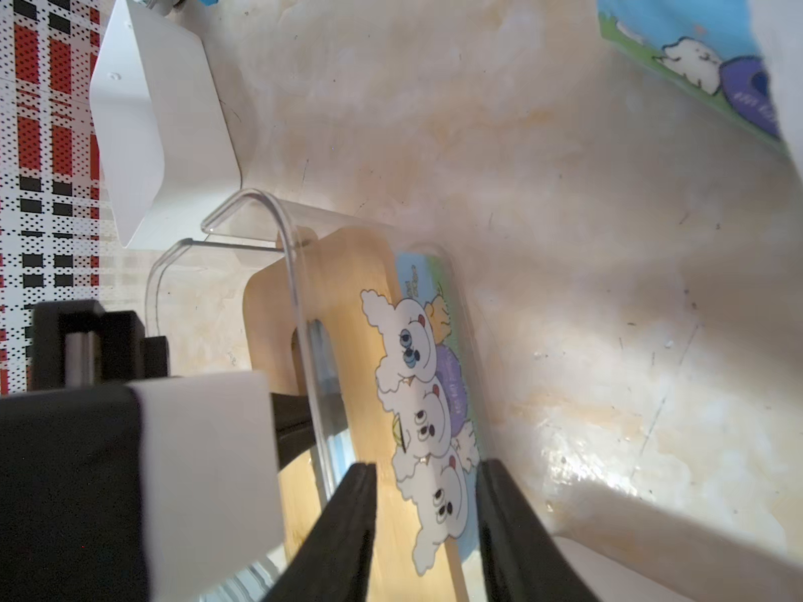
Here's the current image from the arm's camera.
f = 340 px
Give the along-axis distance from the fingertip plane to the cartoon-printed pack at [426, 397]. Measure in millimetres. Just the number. 42
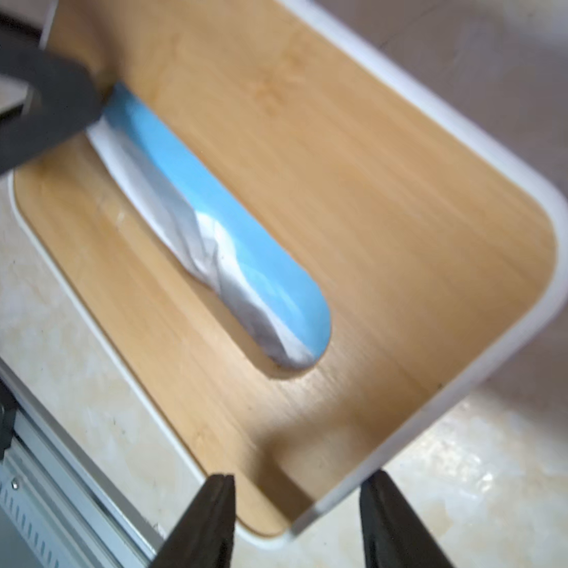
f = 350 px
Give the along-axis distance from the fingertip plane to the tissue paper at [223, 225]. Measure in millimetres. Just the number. 44
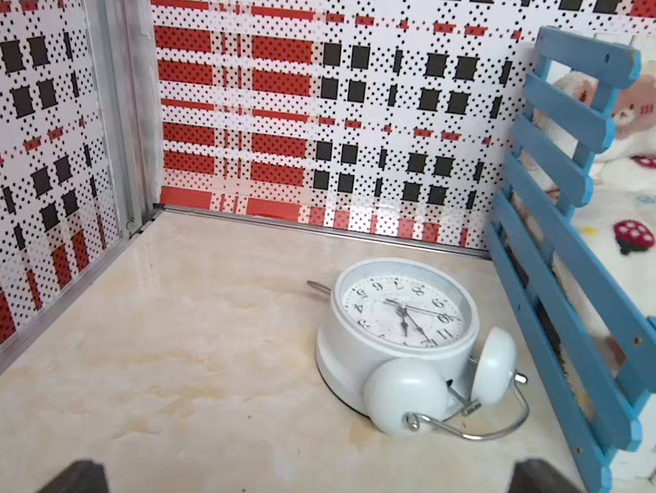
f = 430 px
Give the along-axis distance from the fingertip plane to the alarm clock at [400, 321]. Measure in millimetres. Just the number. 181
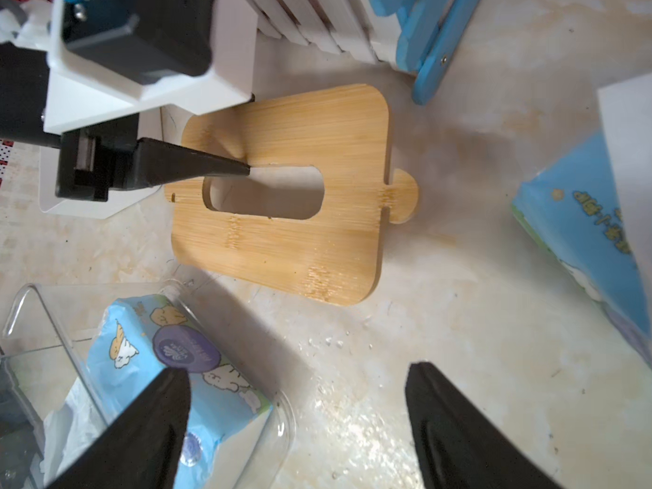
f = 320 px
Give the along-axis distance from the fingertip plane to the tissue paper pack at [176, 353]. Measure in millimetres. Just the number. 91
